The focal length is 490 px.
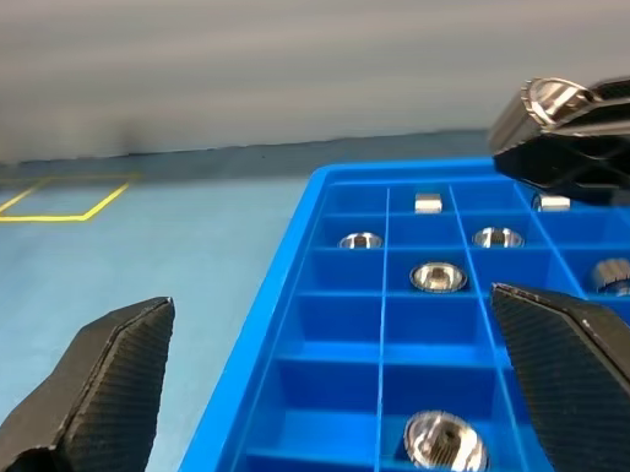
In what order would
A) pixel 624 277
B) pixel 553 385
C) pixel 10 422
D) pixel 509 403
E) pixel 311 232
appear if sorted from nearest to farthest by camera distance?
pixel 10 422 → pixel 553 385 → pixel 509 403 → pixel 624 277 → pixel 311 232

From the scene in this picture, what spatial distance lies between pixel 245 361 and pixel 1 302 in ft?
0.90

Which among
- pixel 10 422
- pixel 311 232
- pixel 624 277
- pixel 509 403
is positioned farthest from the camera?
pixel 311 232

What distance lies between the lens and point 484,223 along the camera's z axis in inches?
13.41

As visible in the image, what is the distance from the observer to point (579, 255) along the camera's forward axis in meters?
0.29

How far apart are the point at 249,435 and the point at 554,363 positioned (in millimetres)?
126

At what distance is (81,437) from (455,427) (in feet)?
0.55

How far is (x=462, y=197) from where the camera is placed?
383 millimetres

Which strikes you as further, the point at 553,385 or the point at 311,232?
the point at 311,232

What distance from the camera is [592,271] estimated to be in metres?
0.28

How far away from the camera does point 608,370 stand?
68 mm

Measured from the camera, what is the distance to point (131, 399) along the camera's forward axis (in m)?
0.08

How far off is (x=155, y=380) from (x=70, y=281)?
1.125 ft

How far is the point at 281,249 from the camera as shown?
287 mm

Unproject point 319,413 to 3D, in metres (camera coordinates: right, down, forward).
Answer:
(0.002, 0.084, 0.226)

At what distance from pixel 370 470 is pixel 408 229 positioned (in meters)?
0.21

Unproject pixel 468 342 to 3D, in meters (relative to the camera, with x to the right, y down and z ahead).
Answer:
(0.082, 0.058, 0.262)

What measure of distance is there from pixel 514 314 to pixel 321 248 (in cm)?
22.3

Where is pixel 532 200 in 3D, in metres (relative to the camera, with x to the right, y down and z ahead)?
(0.158, -0.026, 0.358)

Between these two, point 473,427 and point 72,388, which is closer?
point 72,388

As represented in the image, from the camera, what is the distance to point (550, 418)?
3.30 inches

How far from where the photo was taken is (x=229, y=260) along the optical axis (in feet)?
1.32
